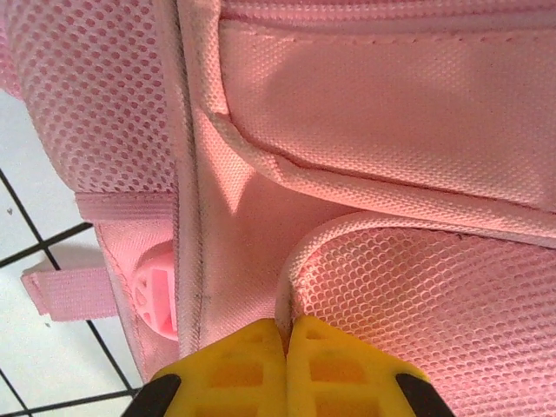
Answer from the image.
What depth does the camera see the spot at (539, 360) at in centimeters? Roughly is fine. 8
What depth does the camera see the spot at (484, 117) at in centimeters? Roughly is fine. 7
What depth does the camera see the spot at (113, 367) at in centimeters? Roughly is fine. 20
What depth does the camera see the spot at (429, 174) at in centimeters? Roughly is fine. 7
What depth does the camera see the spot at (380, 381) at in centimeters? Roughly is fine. 6
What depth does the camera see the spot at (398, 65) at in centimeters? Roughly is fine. 7
